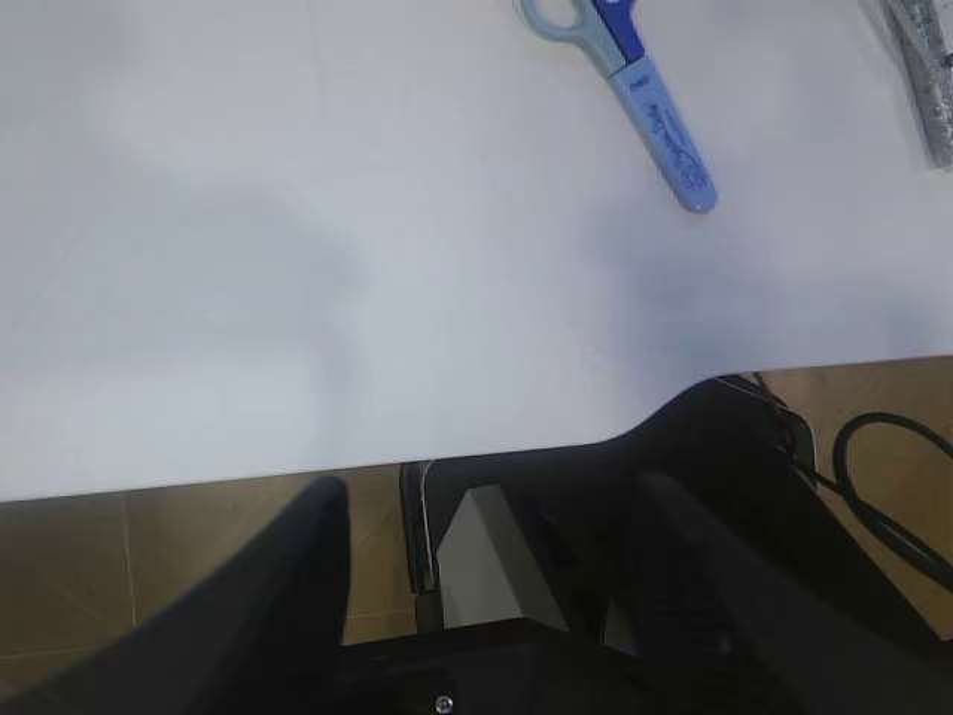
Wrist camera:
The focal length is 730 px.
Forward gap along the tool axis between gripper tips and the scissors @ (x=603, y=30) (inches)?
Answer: 8.8 inches
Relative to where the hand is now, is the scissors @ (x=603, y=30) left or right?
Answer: Right
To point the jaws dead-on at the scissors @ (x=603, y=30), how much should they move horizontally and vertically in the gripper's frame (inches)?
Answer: 1.9 inches to the right / 3.2 inches up
